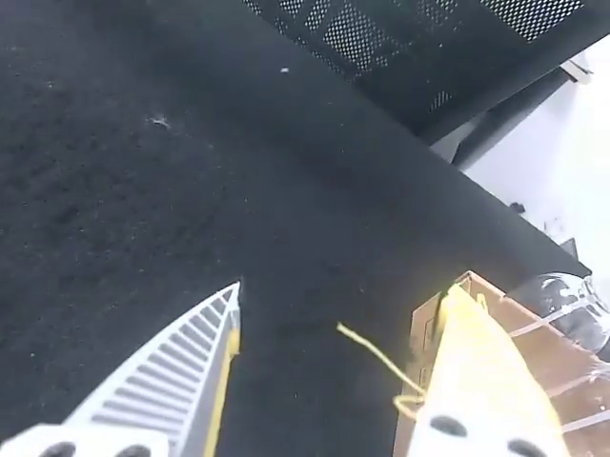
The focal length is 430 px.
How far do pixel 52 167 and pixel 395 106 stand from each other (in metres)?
0.386

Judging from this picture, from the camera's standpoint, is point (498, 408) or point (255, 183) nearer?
point (498, 408)

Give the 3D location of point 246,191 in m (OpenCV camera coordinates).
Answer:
(-0.029, -0.020, 0.272)

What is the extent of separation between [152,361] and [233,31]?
0.342 metres

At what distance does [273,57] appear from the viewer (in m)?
0.381

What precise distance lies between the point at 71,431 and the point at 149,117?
8.97 inches

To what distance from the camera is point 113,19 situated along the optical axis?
309 millimetres

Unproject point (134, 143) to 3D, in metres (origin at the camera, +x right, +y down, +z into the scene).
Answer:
(-0.092, -0.047, 0.252)

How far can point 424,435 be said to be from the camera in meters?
0.074

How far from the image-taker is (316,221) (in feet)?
0.942

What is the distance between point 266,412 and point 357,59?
16.48 inches

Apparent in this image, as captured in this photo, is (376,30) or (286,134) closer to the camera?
(286,134)

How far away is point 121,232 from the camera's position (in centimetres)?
21.6

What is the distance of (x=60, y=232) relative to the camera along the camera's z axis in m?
0.202

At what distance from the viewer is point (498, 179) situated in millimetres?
1729

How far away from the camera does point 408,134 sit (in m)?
0.416

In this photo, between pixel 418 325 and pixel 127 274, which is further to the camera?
pixel 418 325
